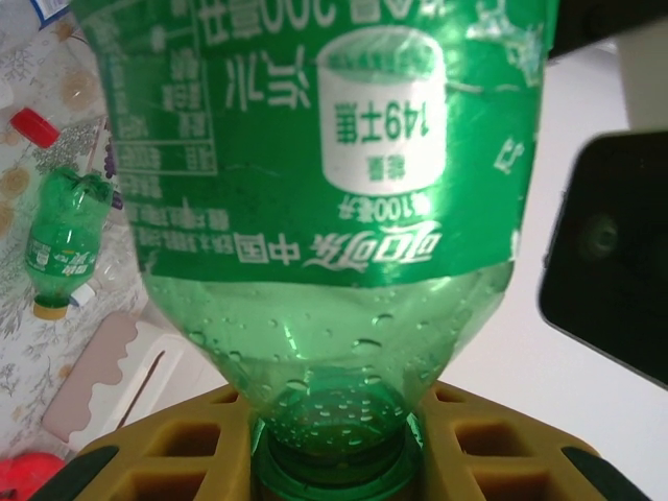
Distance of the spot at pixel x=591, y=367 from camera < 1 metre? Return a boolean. True
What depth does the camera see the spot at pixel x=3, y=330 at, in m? 0.434 metres
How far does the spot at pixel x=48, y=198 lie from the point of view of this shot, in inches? 15.2 inches
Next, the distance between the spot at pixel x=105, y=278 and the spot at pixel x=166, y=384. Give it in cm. 26.0 centimetres
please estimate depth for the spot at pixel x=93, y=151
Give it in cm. 44.2 centimetres
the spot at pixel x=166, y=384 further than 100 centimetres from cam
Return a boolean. False
